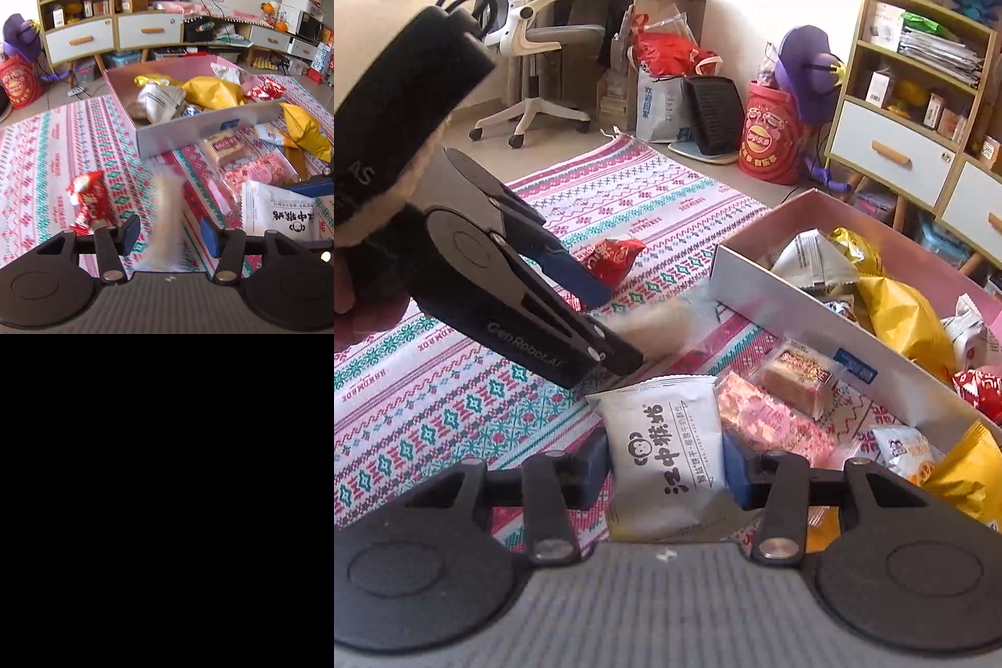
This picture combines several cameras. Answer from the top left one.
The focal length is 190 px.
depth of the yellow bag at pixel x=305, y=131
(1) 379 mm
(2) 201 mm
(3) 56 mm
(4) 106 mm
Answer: 2
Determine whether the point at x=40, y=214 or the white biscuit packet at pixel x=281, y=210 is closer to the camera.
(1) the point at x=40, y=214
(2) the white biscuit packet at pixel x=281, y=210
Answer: 2
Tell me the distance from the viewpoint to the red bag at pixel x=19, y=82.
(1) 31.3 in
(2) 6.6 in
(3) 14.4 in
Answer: 1
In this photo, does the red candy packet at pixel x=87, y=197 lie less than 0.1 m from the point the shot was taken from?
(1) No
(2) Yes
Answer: 1
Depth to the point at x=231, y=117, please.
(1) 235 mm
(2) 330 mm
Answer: 1
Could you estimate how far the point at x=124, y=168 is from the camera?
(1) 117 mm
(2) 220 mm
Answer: 2
